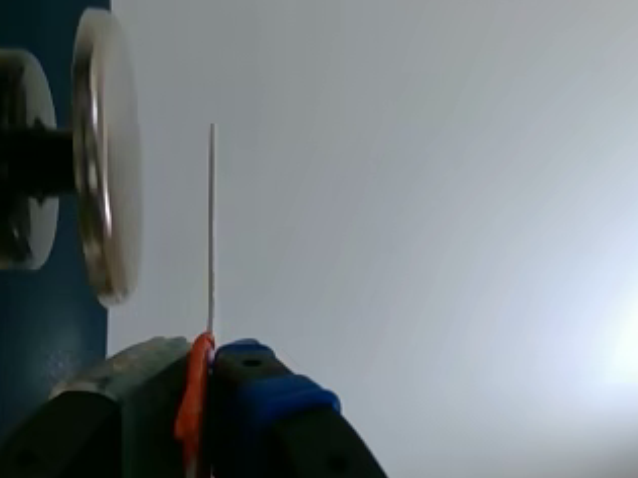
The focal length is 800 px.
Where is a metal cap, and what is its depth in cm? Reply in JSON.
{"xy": [106, 158], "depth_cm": 11.5}
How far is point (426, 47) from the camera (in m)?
1.07
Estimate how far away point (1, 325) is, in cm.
55.4
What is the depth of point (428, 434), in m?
2.14
